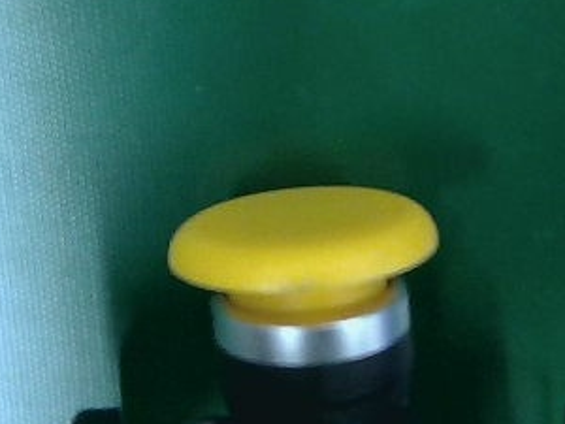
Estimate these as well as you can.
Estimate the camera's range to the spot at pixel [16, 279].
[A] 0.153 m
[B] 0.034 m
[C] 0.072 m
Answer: [A]
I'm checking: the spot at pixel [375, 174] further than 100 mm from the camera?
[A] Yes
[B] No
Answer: [A]
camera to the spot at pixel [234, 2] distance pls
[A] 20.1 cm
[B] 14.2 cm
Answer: [B]
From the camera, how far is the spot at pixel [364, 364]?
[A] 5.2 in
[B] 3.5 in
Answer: [A]
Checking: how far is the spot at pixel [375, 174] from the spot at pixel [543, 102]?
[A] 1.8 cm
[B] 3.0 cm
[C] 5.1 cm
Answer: [B]
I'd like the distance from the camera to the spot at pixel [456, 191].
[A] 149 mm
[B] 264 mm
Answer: [A]
